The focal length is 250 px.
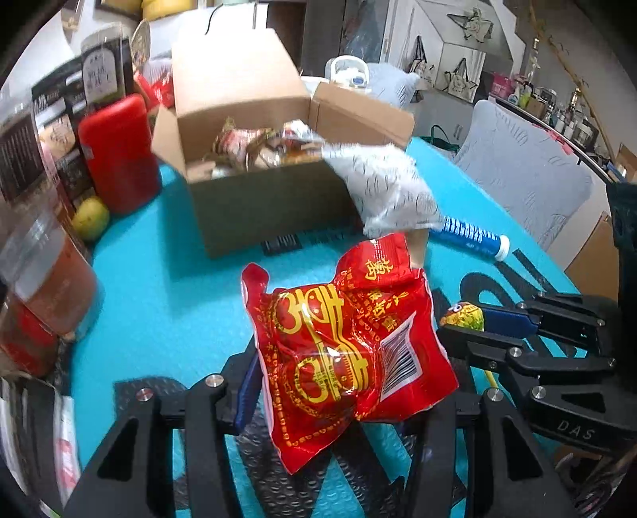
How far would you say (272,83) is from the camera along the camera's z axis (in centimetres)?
32.5

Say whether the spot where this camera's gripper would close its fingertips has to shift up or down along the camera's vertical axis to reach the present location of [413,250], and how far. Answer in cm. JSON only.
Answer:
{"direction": "up", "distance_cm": 5.0}

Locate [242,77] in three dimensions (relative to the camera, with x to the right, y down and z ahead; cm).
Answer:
(-12.8, -32.7, 30.6)

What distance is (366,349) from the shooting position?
9.1cm

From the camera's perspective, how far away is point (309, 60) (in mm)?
2547

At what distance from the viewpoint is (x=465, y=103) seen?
1.47m

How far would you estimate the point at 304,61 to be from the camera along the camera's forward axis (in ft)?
8.68

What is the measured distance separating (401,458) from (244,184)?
22.9cm

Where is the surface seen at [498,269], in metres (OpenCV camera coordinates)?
(0.229, 0.000, 0.248)

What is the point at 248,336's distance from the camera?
0.17 meters

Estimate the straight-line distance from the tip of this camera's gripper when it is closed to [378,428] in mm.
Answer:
83

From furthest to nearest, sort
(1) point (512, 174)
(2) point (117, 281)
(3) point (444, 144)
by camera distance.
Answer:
(3) point (444, 144) > (1) point (512, 174) > (2) point (117, 281)

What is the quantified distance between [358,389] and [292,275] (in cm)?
14.4

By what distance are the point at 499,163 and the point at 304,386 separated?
29.86 inches

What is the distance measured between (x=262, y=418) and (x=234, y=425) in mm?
89

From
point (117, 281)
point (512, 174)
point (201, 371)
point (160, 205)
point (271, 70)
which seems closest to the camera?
point (201, 371)

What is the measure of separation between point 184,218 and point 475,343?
0.30m

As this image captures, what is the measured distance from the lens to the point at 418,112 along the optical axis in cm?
175.1

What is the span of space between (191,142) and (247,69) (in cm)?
17.1

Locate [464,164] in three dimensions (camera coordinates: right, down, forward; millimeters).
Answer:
(449, -320, 596)

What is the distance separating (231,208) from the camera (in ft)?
0.61

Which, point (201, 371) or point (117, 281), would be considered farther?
point (117, 281)

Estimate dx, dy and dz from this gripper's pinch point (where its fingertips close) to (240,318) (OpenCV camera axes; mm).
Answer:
(-60, 3, 52)

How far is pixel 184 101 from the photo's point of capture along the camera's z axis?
26.9 cm

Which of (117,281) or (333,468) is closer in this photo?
(333,468)

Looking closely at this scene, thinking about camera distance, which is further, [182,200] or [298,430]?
[182,200]

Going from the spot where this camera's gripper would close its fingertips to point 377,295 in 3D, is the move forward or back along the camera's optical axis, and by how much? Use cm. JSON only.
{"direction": "back", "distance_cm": 2.8}
